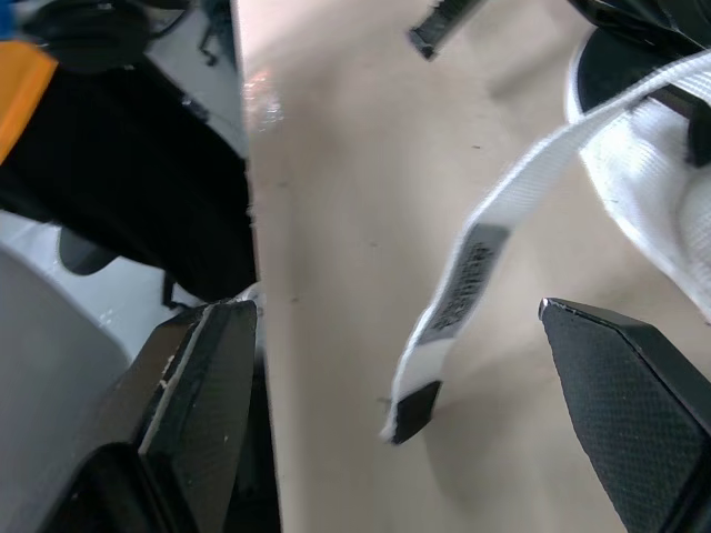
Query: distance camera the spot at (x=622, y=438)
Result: ~7.2 centimeters
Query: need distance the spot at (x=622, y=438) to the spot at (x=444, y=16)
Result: ~16.0 centimeters
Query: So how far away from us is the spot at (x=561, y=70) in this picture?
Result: ~18.2 centimeters
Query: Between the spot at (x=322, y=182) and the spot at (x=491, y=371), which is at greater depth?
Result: The spot at (x=322, y=182)
